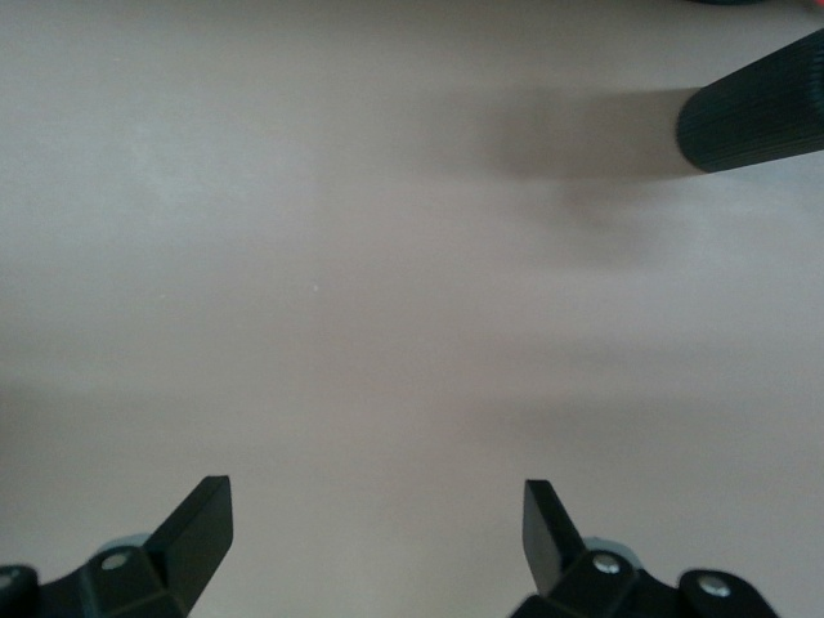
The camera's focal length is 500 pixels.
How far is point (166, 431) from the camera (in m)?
0.584
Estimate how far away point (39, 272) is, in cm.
55.3
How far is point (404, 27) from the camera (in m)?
0.534
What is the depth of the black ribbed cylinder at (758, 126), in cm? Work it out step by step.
Physical size ≈ 8.7 cm
Opposite edges: (746, 68), (766, 160)
Size in pixels = √((766 - 746)² + (160 - 68)²) = 94 px
Depth = focal length · physical size / size in pixels = 500 · 8.7 / 94 = 46.3 cm
